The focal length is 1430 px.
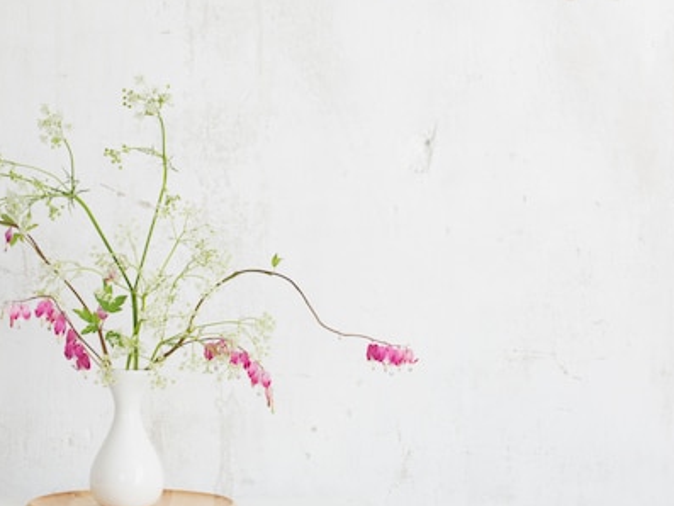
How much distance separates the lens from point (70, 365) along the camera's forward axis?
8.37 ft

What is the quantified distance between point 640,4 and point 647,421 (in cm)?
79

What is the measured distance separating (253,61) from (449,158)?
1.32 ft

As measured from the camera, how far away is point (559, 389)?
8.77 feet

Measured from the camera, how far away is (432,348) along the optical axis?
264 centimetres

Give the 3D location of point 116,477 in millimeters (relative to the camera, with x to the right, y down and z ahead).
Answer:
(-346, 353, 2240)

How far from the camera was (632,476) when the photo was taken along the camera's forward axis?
8.78 ft

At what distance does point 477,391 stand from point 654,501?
0.40 metres

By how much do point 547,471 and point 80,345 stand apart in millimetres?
919

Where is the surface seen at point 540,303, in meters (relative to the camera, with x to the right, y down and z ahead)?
(0.38, 0.09, 2.68)

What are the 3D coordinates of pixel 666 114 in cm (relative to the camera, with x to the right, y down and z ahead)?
(63, -26, 271)

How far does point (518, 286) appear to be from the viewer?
2672mm

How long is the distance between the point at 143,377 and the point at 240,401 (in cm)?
34

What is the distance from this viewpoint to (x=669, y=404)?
2.70 m

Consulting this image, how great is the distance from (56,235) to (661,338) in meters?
1.14

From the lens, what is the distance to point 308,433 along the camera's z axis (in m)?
2.61

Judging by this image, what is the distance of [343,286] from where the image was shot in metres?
2.62

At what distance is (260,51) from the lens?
262 centimetres
